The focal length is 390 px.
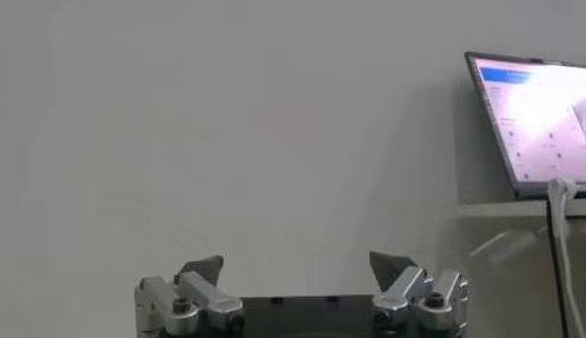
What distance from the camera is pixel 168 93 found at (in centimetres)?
53.2

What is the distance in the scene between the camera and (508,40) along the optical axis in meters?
0.687

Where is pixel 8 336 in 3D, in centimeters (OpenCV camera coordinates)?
(-34.1, 20.1, 45.1)

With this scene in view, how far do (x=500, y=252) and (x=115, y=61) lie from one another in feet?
1.947

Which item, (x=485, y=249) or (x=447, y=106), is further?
(x=447, y=106)

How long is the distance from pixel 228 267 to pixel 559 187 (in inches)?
15.74

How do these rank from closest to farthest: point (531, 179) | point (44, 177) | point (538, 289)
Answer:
point (44, 177) < point (531, 179) < point (538, 289)

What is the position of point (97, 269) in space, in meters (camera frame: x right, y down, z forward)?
(-0.249, 0.127, 0.483)

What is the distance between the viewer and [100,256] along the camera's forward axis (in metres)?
0.486

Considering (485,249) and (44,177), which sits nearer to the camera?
(44,177)

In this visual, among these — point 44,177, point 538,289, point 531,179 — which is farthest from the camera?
point 538,289

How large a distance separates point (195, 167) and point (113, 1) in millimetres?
251

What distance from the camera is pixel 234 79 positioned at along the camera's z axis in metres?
0.557

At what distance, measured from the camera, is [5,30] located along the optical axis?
0.486 meters

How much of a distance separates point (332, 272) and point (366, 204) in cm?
11.3

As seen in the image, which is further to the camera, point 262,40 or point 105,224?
point 262,40

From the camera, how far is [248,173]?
0.546 metres

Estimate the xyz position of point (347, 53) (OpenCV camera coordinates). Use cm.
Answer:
(8.4, -17.8, 60.6)

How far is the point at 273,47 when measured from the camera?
0.577 m

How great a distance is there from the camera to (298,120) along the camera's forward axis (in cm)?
57.4

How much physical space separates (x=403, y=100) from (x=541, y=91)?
0.226 meters

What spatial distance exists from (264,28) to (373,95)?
19.5 cm

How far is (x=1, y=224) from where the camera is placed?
0.463 meters
